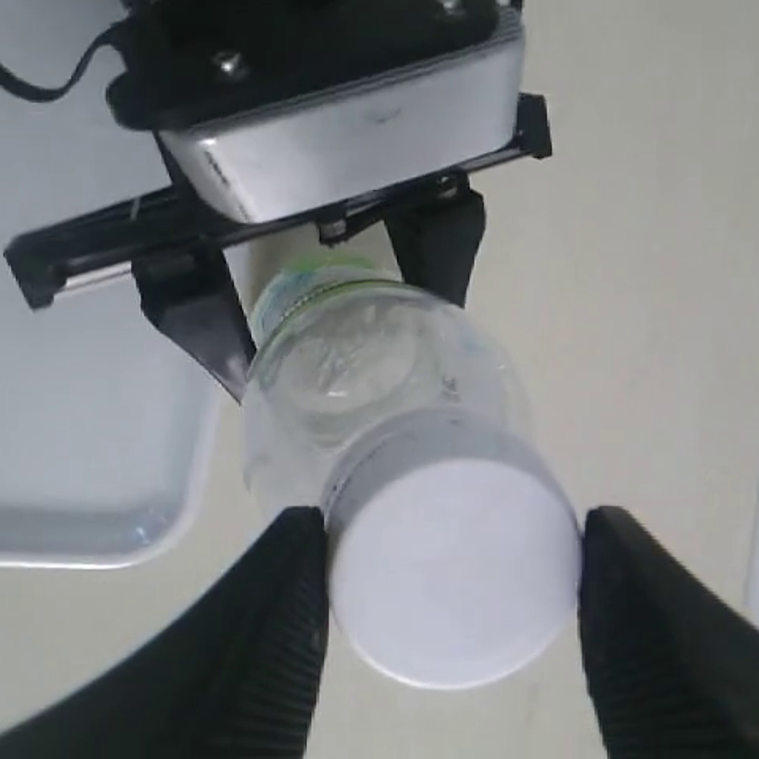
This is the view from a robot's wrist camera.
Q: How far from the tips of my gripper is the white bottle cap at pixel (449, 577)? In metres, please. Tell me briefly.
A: The fingertips are 0.025 m from the white bottle cap at pixel (449, 577).
